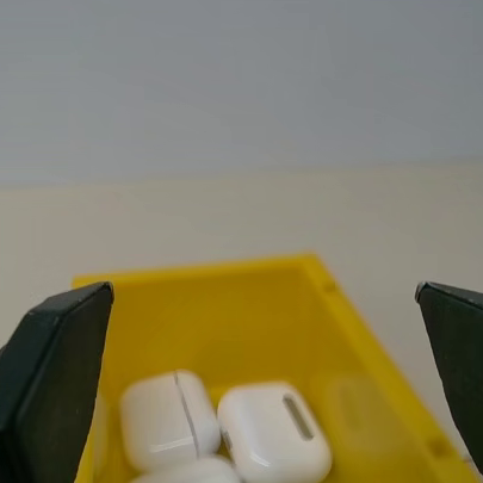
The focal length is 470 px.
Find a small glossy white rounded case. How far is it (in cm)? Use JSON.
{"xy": [277, 446], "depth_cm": 19.5}
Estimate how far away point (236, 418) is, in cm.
20.8
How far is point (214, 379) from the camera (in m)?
0.24
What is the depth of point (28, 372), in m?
0.06
